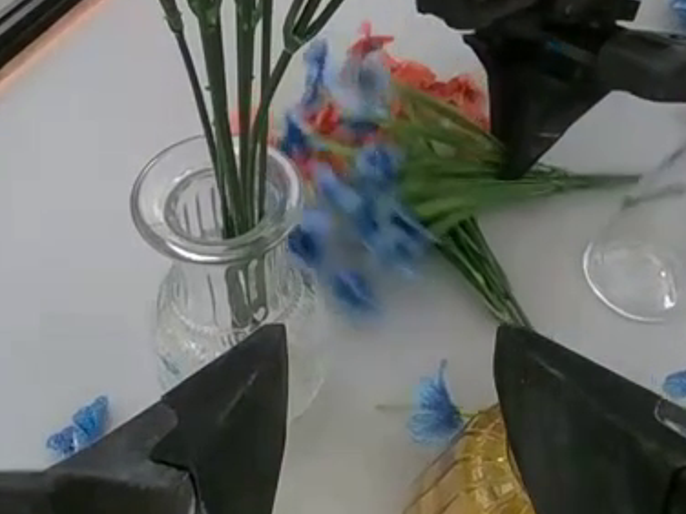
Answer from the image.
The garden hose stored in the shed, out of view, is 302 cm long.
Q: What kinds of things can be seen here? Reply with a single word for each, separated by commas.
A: Flowers, stems, vases, grippers, table
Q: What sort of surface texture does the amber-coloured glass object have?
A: A ridged, criss-cross texture
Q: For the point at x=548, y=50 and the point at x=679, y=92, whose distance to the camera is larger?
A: That would be the point at x=548, y=50.
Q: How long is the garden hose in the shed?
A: 302 cm
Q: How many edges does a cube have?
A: 12 edges
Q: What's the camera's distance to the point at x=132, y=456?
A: About 6.0 cm.
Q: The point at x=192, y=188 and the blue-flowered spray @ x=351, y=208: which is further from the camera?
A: I'd go with the blue-flowered spray @ x=351, y=208.
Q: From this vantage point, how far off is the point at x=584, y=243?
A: The point at x=584, y=243 sits about 34.6 cm away.
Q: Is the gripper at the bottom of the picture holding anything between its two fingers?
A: No, its two dark fingers are open with nothing gripped between them.
